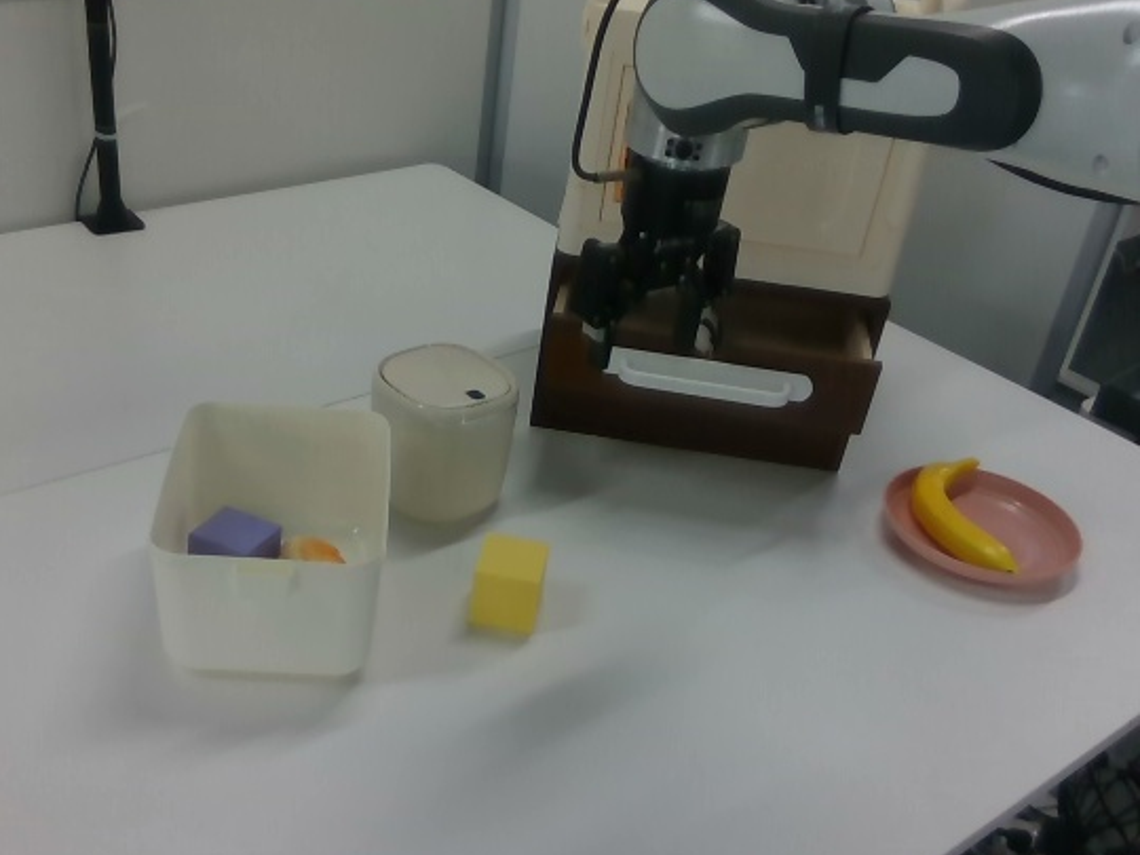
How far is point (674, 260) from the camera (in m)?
0.98
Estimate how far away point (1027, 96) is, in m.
0.64
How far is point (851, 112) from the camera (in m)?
0.69
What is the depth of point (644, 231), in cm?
94.3
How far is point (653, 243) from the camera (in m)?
0.96
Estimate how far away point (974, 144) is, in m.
0.66
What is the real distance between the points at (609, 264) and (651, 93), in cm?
17.7
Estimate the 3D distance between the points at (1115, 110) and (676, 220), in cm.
34.7
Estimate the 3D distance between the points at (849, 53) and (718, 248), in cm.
32.5
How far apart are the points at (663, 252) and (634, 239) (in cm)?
3.0
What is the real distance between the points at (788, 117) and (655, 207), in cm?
21.1
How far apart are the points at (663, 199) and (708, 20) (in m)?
0.20
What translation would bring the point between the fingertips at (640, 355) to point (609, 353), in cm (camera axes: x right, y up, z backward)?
-3.0, -0.2, 3.9
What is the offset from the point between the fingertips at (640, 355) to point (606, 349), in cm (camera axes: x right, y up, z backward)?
-3.2, 0.1, 4.2
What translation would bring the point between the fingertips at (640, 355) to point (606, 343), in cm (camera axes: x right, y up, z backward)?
-3.2, 0.5, 4.4
